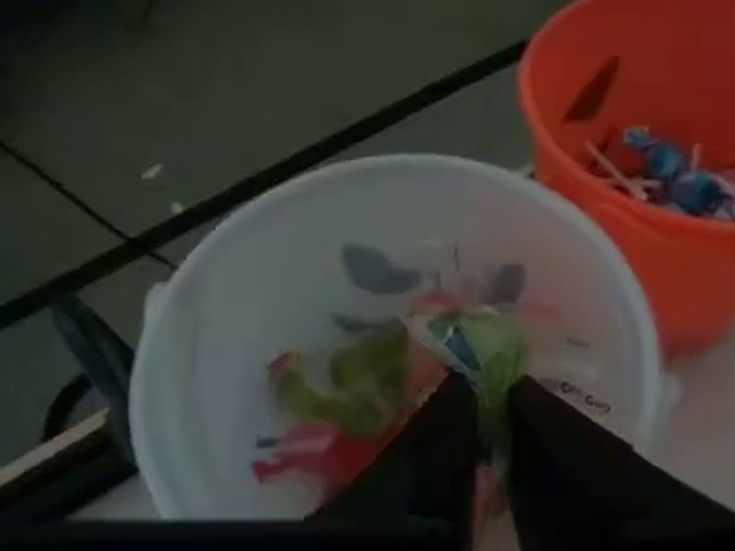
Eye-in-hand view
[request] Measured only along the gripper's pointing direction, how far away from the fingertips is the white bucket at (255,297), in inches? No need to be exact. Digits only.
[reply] 4
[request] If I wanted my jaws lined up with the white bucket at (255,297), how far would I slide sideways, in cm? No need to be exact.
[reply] left by 7
